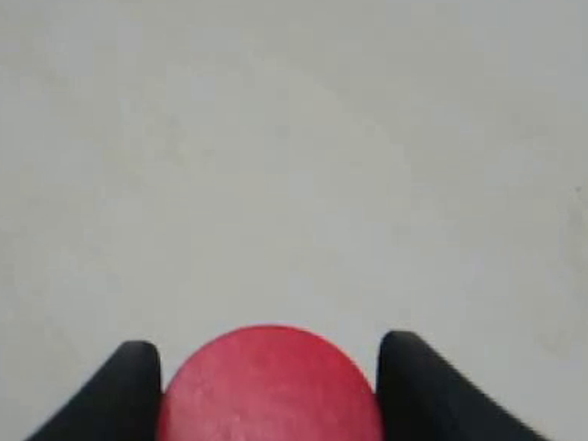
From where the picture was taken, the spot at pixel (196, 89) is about 33 centimeters away.
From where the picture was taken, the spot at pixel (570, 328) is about 25 centimeters away.
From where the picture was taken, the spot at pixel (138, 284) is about 27 centimeters away.
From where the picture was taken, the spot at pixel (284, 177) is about 30 centimeters away.
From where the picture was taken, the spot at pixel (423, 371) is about 10 centimeters away.
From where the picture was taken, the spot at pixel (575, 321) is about 26 centimeters away.
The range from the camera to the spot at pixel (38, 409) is 25 centimeters.
